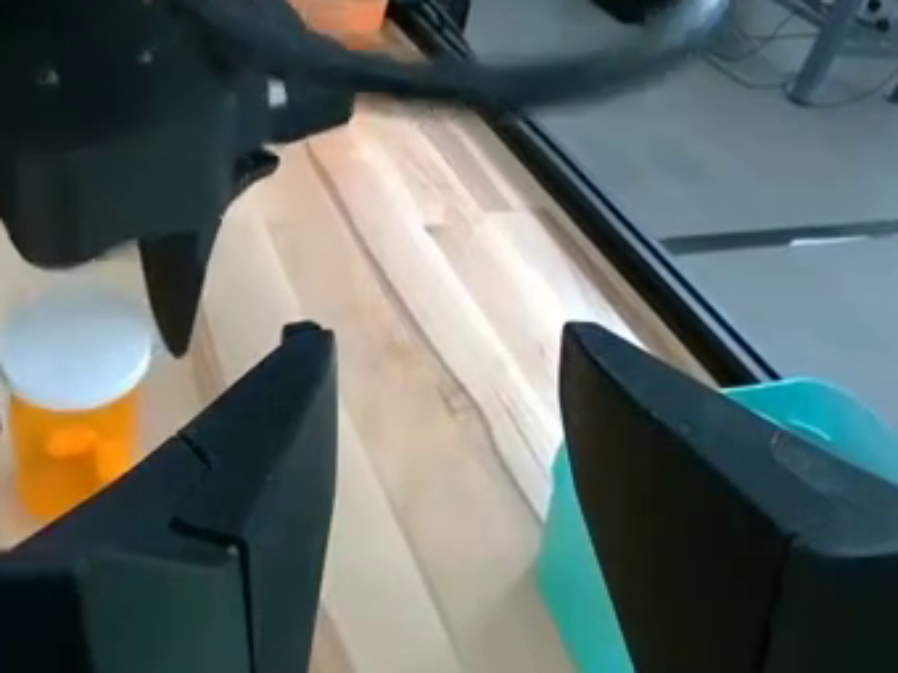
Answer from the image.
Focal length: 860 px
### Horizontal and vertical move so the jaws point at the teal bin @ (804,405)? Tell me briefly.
It needs 14.3 centimetres to the right and 11.8 centimetres down.

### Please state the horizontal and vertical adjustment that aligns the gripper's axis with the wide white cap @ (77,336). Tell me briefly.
It's 10.5 centimetres to the left and 7.0 centimetres down.

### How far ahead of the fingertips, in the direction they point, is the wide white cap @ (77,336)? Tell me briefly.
Something like 13.8 centimetres.

